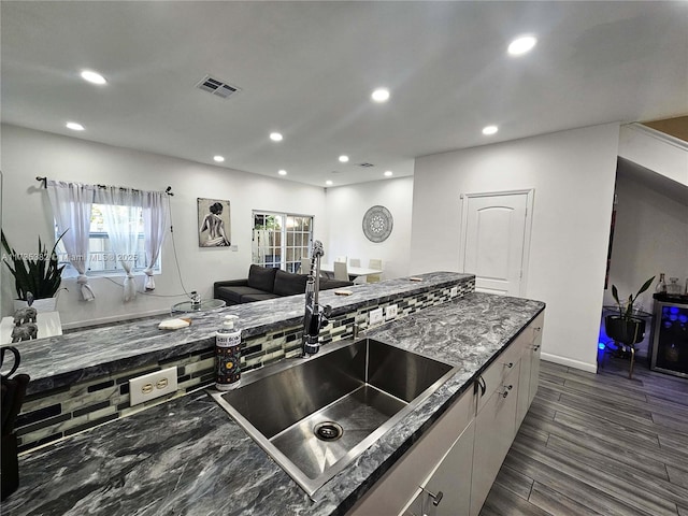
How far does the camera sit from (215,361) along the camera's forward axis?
91 cm

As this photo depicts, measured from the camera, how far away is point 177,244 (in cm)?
494

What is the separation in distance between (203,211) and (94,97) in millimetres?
2645

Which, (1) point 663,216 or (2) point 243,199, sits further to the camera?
(2) point 243,199

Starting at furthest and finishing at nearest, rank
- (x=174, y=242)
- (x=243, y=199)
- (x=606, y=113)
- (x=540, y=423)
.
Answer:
(x=243, y=199) → (x=174, y=242) → (x=606, y=113) → (x=540, y=423)

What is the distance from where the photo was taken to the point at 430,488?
85cm

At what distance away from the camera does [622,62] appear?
196 centimetres

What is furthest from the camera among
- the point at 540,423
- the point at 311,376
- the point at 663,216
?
the point at 663,216

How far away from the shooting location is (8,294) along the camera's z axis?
3.55 m

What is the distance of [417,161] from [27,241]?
18.3 ft

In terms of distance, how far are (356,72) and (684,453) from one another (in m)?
3.54

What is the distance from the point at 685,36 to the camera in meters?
1.69

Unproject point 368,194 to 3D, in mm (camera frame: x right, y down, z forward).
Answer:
(580, -1534, 6594)

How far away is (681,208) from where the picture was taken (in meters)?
3.24

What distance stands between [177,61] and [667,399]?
197 inches

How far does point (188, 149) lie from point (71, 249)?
2163mm

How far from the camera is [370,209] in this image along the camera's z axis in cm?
656

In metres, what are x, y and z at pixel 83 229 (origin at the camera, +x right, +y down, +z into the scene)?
(-3.76, -0.41, 3.96)

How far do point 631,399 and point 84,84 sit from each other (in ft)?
18.5

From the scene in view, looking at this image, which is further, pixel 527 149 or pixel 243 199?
pixel 243 199

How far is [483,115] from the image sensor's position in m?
2.84

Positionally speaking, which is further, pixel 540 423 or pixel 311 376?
pixel 540 423

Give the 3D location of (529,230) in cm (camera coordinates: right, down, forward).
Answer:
(229, -34, 340)
